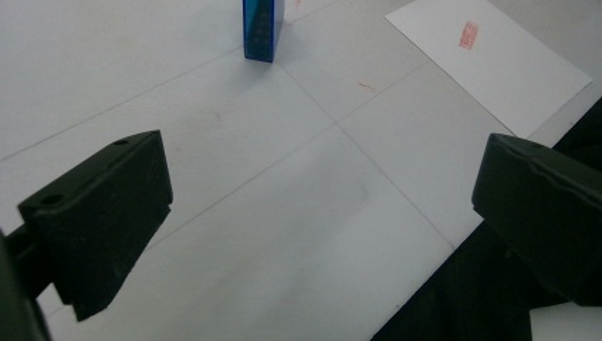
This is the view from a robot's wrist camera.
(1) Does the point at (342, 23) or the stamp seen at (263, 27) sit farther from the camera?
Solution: point at (342, 23)
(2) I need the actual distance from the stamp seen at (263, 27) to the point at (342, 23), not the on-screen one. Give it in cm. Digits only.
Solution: 8.1
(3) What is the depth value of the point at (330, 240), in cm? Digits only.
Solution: 17.3
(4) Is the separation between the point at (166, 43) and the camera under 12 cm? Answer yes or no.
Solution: No.
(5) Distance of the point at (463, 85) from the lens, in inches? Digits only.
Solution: 9.3
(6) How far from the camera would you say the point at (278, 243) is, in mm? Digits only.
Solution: 168
